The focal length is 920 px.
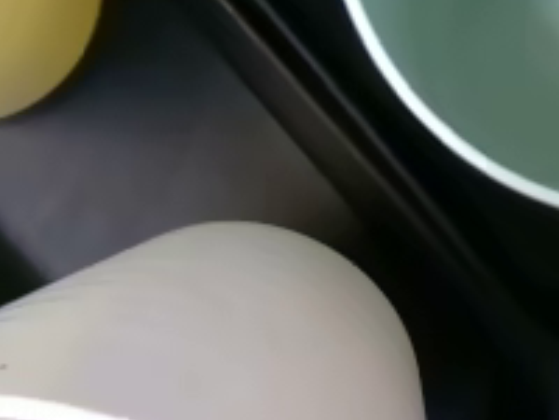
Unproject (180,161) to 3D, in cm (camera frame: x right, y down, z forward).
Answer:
(-1.9, -0.9, 19.6)

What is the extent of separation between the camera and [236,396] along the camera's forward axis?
79mm

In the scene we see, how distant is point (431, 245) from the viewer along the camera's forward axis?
18.8 centimetres

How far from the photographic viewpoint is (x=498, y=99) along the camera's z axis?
0.599 feet

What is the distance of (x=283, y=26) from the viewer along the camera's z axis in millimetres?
192

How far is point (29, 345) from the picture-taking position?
0.08 meters

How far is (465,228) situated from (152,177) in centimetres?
6.5

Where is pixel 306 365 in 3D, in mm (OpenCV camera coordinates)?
(3, 16, 97)

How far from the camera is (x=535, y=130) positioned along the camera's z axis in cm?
18.1

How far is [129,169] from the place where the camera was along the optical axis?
0.648 feet

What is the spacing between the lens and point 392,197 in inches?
7.45

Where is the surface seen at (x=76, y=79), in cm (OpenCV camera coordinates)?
(-4.0, -2.6, 20.0)

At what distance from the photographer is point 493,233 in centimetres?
18.6

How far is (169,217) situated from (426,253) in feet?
0.17
